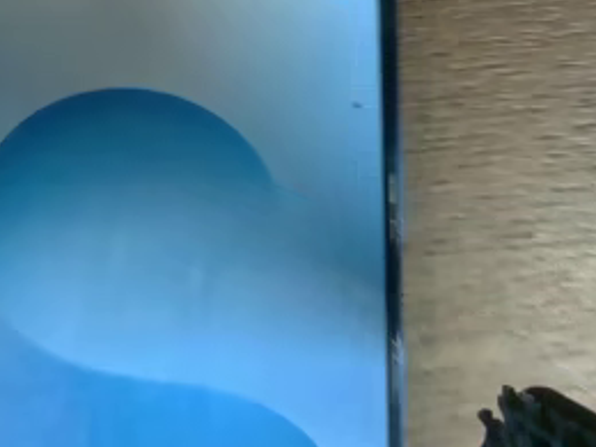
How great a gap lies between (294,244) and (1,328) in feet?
0.149

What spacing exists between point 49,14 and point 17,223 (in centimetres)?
3.0

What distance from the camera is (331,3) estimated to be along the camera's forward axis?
9.3 cm

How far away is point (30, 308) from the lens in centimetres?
10.6

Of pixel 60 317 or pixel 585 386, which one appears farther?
pixel 585 386

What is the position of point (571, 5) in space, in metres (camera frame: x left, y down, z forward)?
(-0.038, -0.031, 0.109)

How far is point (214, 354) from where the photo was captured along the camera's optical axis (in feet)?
0.373

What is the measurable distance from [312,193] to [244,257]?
0.013 metres

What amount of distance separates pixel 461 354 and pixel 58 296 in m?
0.068

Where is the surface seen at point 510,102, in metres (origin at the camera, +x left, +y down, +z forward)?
(-0.030, -0.018, 0.114)

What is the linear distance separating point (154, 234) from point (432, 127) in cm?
4.4

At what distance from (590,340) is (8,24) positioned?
106mm

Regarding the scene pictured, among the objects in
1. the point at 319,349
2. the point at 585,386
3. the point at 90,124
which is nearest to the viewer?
the point at 90,124

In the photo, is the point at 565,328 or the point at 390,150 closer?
the point at 390,150

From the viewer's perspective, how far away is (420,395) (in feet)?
0.445

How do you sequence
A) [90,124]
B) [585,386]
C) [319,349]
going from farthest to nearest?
[585,386] > [319,349] > [90,124]

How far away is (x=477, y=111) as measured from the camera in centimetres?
11.4

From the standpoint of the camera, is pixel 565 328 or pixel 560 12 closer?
pixel 560 12

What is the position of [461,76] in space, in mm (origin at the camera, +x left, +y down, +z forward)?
(-23, -21, 112)

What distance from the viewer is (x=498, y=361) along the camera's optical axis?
135 mm

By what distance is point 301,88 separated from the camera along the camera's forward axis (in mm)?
97

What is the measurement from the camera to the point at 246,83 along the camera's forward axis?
0.095m

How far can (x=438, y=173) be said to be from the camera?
11.8 centimetres
